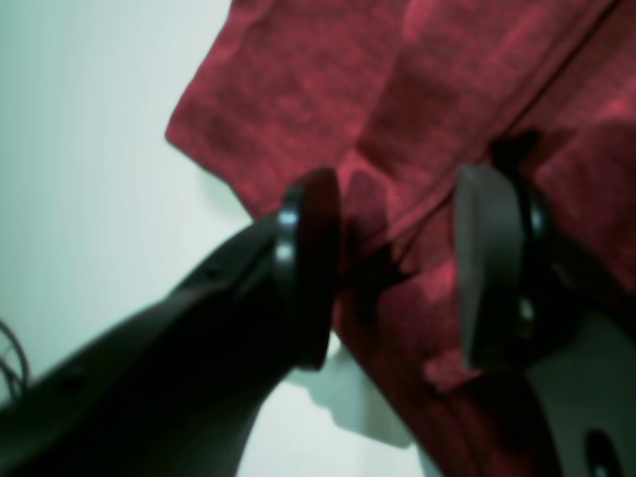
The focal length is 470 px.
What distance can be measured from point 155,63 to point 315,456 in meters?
0.15

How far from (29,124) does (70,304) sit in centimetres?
9.6

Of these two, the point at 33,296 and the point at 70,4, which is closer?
the point at 70,4

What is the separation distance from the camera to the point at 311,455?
16.3cm

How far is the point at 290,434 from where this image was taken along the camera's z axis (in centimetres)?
16.9

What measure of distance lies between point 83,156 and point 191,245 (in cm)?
8.7

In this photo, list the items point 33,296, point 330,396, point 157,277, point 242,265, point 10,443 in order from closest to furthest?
point 10,443, point 242,265, point 330,396, point 157,277, point 33,296

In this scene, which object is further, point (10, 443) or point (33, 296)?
point (33, 296)

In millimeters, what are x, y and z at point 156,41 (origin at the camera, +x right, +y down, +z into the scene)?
(-57, -72, 185)

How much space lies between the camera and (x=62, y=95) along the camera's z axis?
0.808 feet

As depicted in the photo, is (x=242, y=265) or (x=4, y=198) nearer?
(x=242, y=265)

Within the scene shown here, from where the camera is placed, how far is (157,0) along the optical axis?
180 millimetres

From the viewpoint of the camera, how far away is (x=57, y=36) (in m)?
0.24

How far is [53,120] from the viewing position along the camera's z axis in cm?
25.8

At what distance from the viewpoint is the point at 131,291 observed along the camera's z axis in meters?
0.23

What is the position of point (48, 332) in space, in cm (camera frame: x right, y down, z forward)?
(-15.4, 5.5, 31.2)

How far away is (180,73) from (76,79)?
82 millimetres

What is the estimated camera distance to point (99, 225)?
24.3 centimetres

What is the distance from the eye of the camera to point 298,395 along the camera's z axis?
16.2 cm

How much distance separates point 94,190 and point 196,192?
3.19 inches

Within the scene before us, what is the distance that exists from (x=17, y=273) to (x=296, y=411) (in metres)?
0.24

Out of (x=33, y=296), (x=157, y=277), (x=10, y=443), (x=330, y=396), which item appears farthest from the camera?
(x=33, y=296)

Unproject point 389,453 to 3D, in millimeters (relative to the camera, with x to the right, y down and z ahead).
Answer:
(21, 63, 138)
